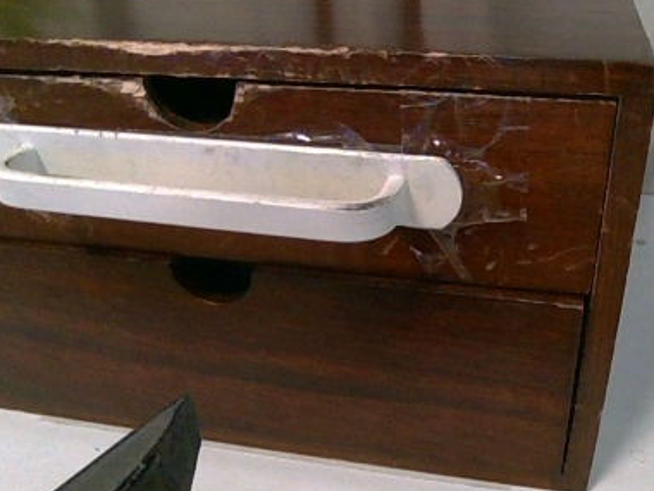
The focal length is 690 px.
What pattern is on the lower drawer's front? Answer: Dark, horizontal wood grain
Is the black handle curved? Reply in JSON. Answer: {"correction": "The handle is silvery white, not black.", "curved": "It is mostly straight, with rounded corners."}
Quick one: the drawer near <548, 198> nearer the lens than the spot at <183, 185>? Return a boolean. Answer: true
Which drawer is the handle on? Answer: The handle is on the upper drawer.
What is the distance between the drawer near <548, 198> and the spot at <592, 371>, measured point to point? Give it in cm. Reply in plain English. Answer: The drawer near <548, 198> and the spot at <592, 371> sit about 8.4 cm from each other.
